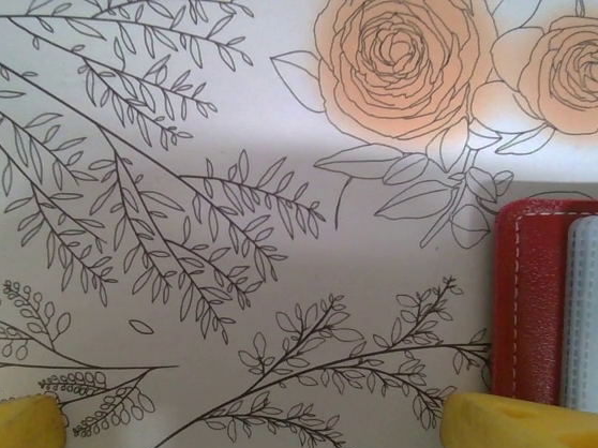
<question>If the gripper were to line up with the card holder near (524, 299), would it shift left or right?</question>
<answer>Right</answer>
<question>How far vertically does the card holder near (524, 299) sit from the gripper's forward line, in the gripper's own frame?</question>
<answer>Up 2.4 centimetres</answer>
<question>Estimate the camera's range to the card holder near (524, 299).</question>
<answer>9.0 centimetres</answer>
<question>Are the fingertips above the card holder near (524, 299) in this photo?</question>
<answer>No</answer>
